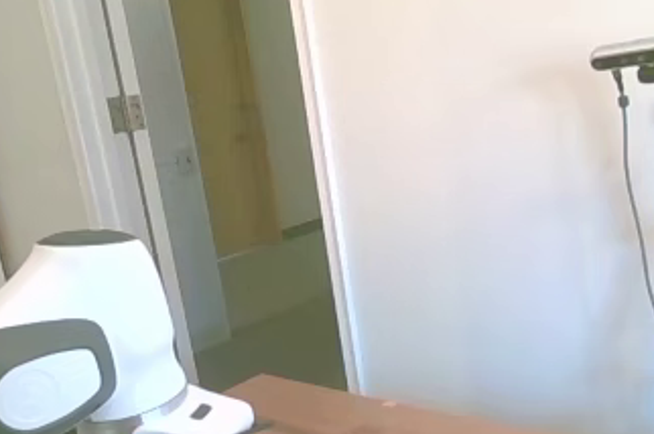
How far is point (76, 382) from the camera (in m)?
0.525
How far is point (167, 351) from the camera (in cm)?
59.7
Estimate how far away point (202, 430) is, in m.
0.586
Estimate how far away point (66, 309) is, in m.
0.536
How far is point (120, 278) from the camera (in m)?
0.559
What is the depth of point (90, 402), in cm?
53.4
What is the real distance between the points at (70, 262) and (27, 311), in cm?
4.4
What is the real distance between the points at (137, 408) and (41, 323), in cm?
9.9
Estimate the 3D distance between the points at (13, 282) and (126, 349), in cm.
8.8
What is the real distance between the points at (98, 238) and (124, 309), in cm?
5.3
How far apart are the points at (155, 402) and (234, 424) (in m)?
0.061
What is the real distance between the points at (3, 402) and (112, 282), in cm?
10.8
